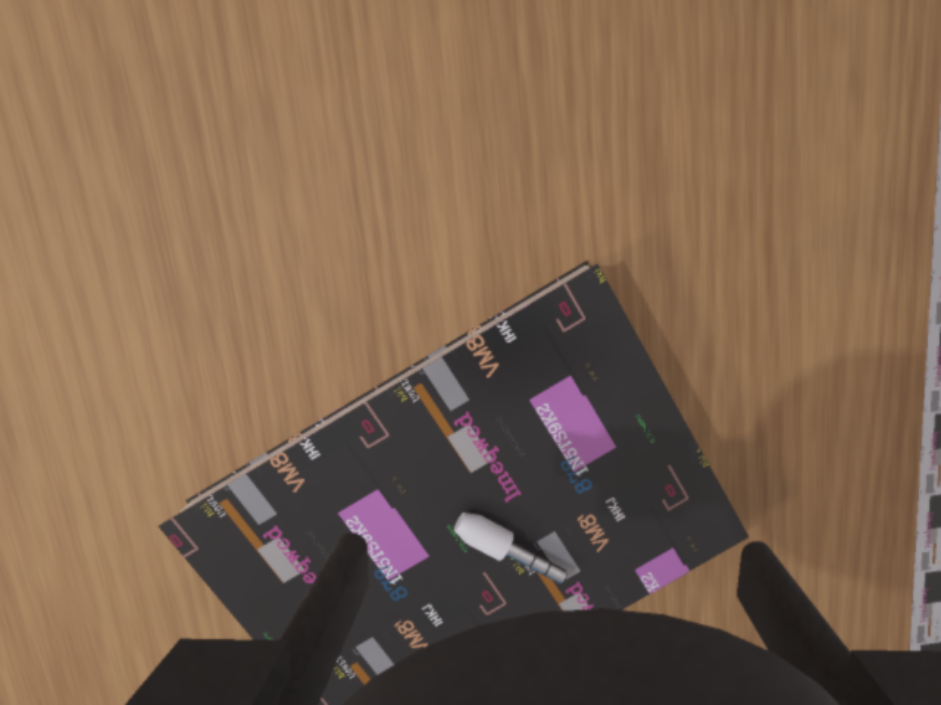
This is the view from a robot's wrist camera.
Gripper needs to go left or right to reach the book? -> Confirmed: left.
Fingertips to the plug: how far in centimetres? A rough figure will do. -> Something like 10 cm.
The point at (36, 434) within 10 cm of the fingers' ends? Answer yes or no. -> no
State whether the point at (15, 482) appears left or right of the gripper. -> Easy: left.
